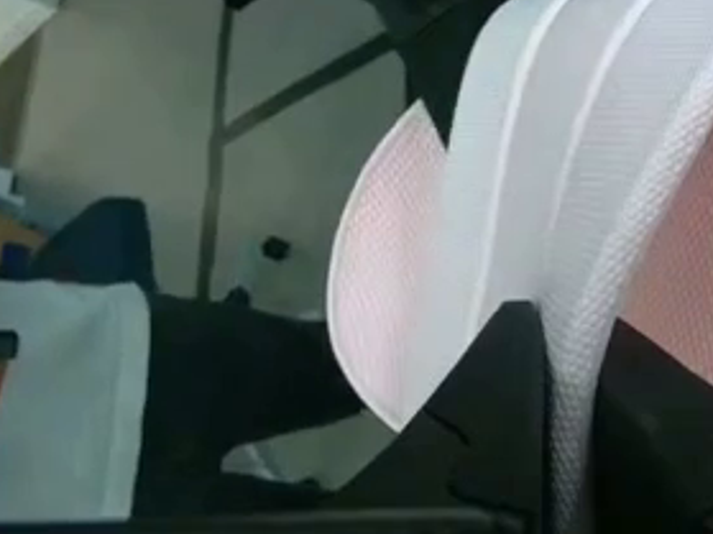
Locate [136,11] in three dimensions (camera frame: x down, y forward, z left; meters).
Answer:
(-0.982, 3.279, 0.824)

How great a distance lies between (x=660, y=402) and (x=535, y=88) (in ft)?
0.20

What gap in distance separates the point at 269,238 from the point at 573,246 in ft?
6.96

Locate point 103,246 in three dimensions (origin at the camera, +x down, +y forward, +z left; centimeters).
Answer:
(-4.5, 173.0, 48.3)

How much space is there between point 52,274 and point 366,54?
0.88 metres

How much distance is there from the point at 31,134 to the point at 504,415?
4.00 m

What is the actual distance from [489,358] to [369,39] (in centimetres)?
210.6

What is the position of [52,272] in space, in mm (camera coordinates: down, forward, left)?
(5, 1856, 617)

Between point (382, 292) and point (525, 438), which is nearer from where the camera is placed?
point (525, 438)

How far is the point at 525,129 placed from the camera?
0.397 ft

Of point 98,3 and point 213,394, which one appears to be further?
point 98,3

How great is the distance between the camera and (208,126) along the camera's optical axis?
262.5 cm

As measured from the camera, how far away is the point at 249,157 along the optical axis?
2.40m

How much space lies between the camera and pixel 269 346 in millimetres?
1036

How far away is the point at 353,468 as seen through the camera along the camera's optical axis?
5.860 feet

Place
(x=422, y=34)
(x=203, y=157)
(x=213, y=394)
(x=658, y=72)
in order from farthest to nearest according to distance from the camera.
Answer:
(x=203, y=157) > (x=213, y=394) > (x=422, y=34) > (x=658, y=72)

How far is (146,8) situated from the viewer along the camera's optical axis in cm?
319.7

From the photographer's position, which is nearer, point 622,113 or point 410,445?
point 410,445

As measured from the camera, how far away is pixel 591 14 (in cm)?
11.3

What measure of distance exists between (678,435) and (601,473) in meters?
0.02

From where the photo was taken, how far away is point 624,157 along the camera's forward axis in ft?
0.30

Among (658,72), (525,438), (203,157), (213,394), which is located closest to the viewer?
(525,438)

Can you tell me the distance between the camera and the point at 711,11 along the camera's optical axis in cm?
8.6
